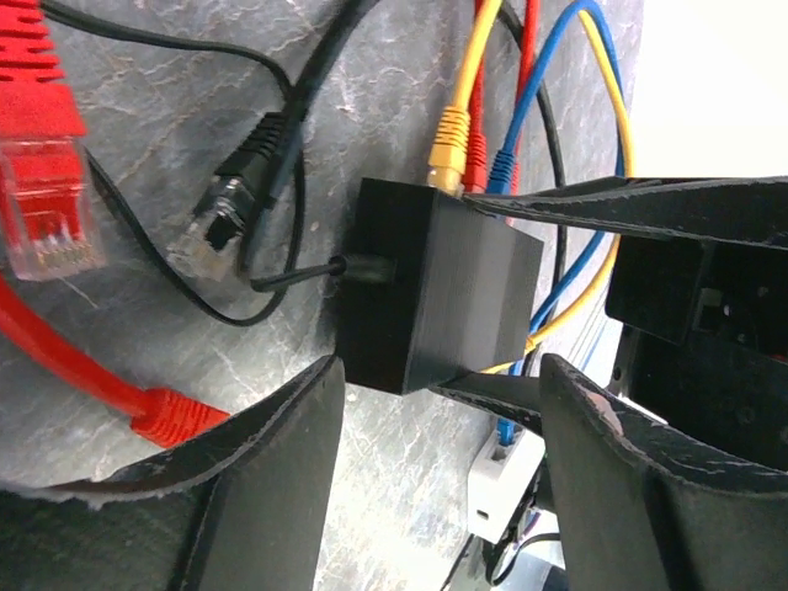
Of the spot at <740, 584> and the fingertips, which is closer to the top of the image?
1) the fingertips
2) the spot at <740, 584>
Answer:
1
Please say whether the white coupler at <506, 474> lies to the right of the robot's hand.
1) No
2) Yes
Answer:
2
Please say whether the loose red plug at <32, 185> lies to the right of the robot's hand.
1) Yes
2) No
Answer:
2
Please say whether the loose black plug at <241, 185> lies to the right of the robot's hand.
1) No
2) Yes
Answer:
1
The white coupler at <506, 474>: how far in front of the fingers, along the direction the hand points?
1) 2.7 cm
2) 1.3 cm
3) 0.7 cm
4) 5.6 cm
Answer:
4
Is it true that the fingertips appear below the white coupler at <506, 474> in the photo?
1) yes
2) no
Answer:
2
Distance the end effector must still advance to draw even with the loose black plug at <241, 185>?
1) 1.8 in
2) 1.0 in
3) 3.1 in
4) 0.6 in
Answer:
4
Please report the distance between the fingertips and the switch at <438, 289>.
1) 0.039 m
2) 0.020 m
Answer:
1
